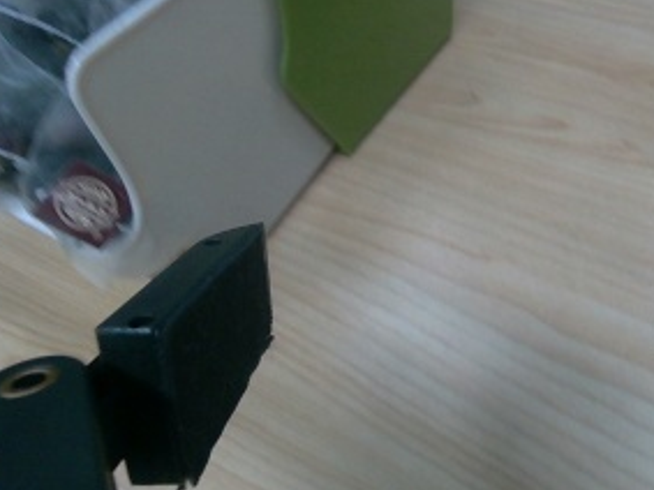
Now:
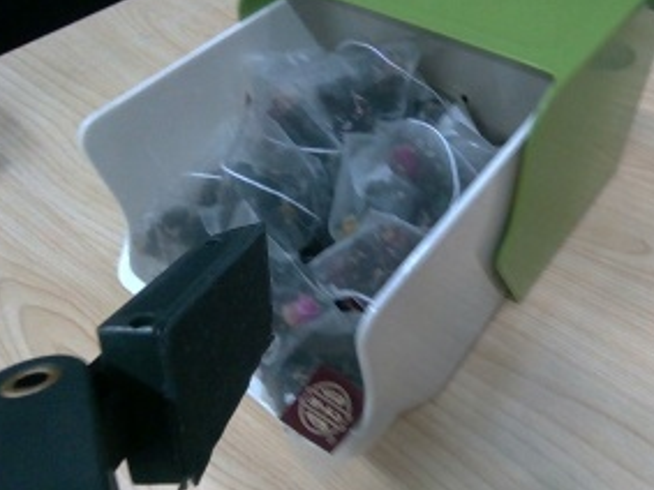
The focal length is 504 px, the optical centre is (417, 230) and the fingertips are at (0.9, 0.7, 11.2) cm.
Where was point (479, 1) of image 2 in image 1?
out of view
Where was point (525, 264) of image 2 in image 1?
[344, 108]
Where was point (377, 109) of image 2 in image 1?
out of view
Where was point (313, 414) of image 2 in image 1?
[71, 209]
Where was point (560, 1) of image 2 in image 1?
out of view
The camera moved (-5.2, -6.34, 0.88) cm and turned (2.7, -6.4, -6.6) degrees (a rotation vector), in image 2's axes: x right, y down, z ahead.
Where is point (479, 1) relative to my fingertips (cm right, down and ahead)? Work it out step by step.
In image 1: out of view, so can't triangulate
Depth ≈ 19.2 cm
Right of the camera = (x - centre x) × depth / focal length = (479 - 417) × 19.2 / 504 = 2.4 cm
Down from the camera = (y - centre y) × depth / focal length = (1 - 230) × 19.2 / 504 = -8.7 cm
Offset = (right, down, depth) - fingertips = (2.4, -8.7, 19.2) - (0.9, 0.7, 11.2) = (1.5, -9.4, 8.0) cm
Between the fingers? no
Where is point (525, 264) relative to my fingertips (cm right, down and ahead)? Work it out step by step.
In image 1: (344, 108)
Lens distortion: small
Without the rotation = (344, 108) rotated by (-2.7, 6.4, 6.6) degrees = (414, 130)
Disparity in y = 130 - 264 = -134 px
Pixels from centre = 130 - 230 = -100 px
Depth = (focal length × move down - pixels from centre × move ahead) / disparity = (504 × (-6.34) - (-100) × 0.88) / (-134) = (-3195.36 - (-88)) / (-134) = -3107.36 / (-134) = 23.2 cm
Right of the camera = (x - centre x) × depth / focal length = (525 - 417) × 23.2 / 504 = 5.0 cm
Down from the camera = (y - centre y) × depth / focal length = (264 - 230) × 23.2 / 504 = 1.6 cm
Offset = (right, down, depth) - fingertips = (5.0, 1.6, 23.2) - (0.9, 0.7, 11.2) = (4.1, 0.9, 12.0) cm
Between the fingers? no
